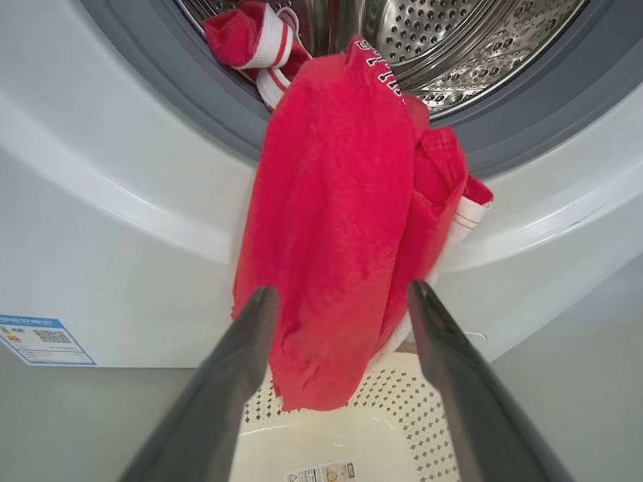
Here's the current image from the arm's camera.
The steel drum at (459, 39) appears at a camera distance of 17 inches.
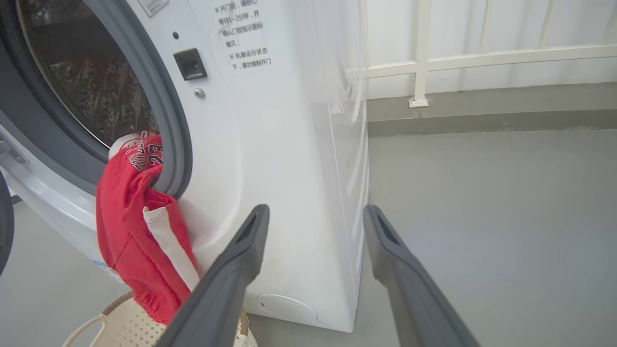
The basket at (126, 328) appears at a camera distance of 16 inches.
